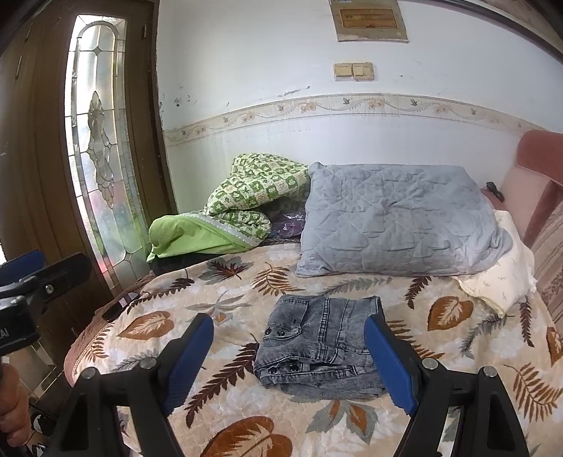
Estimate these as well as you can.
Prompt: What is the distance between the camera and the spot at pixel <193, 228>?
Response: 73.0 centimetres

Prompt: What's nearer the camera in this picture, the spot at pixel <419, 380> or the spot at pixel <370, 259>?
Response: The spot at pixel <419, 380>

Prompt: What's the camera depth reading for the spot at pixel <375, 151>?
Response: 91.0 centimetres

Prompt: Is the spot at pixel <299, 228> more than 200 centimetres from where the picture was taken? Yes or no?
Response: No

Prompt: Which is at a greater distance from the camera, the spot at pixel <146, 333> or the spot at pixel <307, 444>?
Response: The spot at pixel <146, 333>

